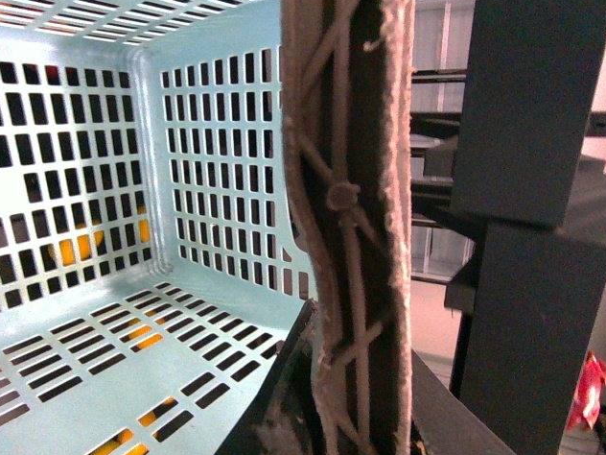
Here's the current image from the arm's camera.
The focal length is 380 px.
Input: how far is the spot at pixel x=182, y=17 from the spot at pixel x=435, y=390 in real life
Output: 26.9cm
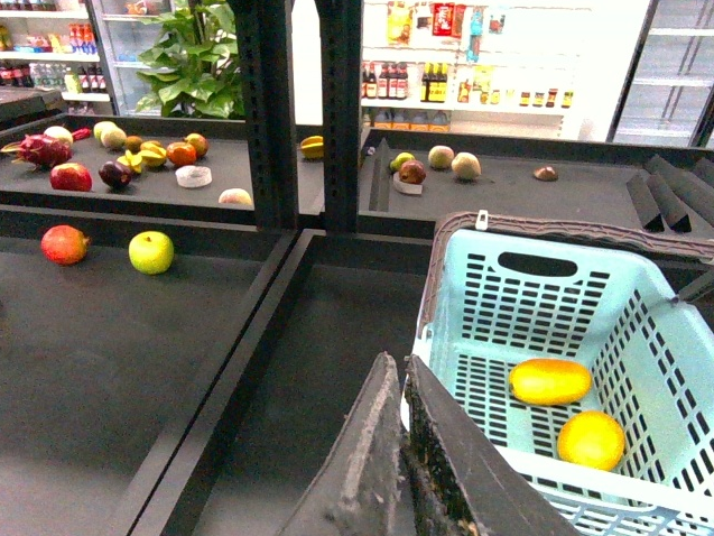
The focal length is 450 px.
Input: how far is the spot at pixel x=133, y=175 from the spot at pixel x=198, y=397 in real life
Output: 105.6cm
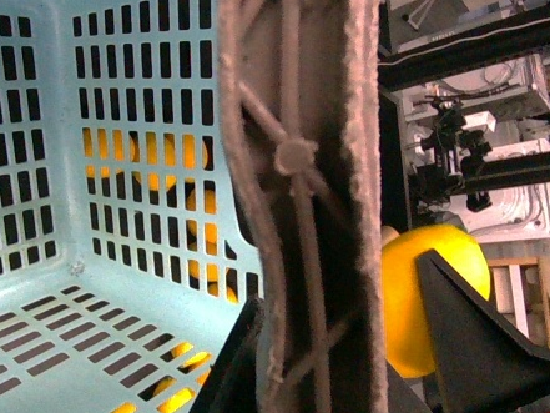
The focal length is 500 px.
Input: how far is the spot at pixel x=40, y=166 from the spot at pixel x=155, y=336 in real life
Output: 13.8cm
